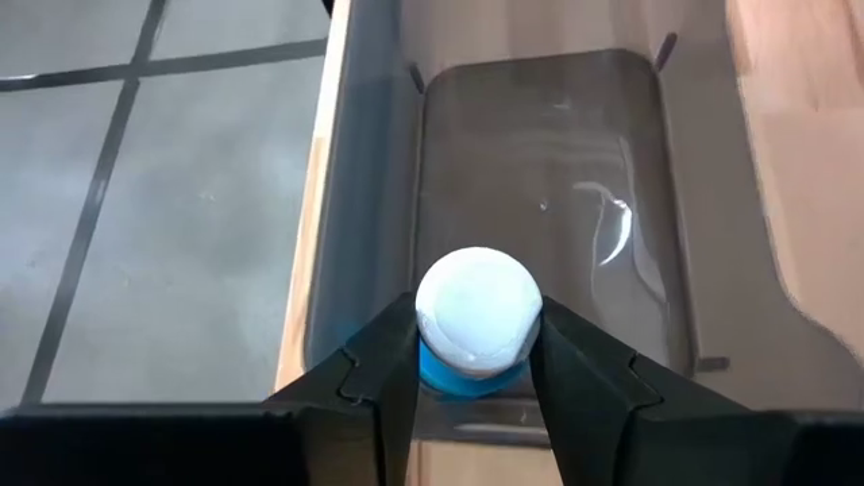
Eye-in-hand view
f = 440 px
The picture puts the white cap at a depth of 92 millimeters.
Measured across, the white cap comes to 27 millimeters.
